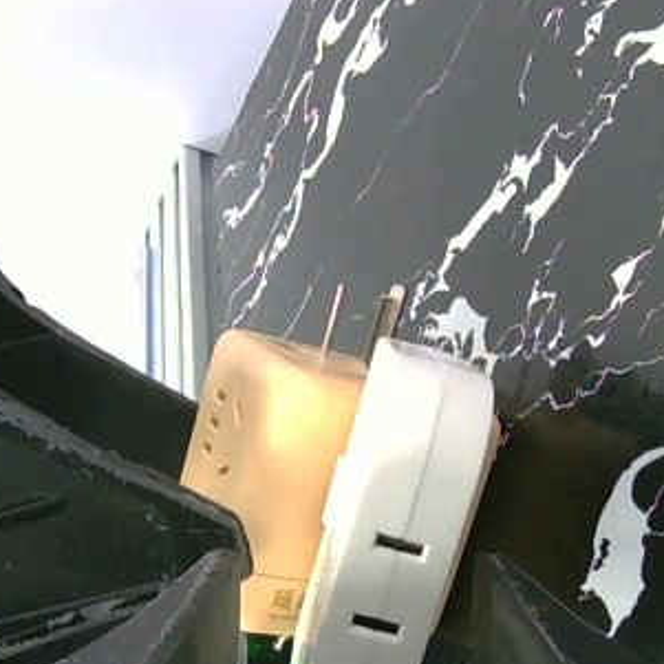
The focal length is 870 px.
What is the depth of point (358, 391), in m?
0.167
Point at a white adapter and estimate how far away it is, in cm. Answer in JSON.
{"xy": [411, 473], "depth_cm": 13.7}
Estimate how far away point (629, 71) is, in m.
0.180
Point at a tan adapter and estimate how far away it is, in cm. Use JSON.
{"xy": [279, 400], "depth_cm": 17.1}
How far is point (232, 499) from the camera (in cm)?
18.3
